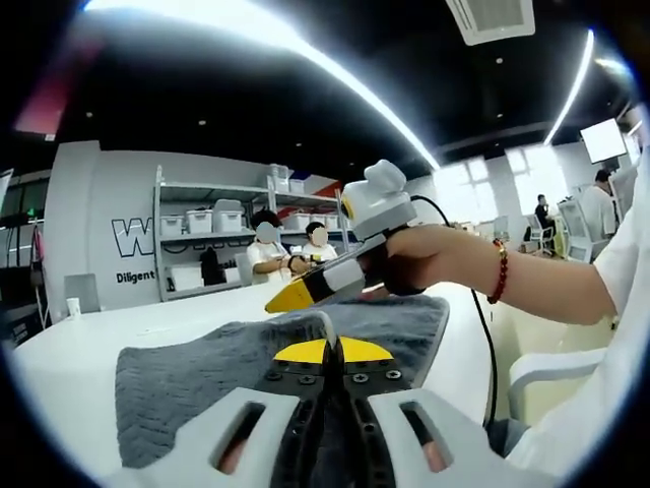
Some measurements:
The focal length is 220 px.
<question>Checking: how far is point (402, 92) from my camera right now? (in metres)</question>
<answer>~2.365 metres</answer>
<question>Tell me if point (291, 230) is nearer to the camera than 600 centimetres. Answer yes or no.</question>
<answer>yes</answer>
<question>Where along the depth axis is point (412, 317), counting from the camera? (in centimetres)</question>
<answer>~30.3 centimetres</answer>
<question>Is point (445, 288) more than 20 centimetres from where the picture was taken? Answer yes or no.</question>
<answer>yes</answer>
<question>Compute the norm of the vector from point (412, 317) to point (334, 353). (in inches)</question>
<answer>~9.5 inches</answer>
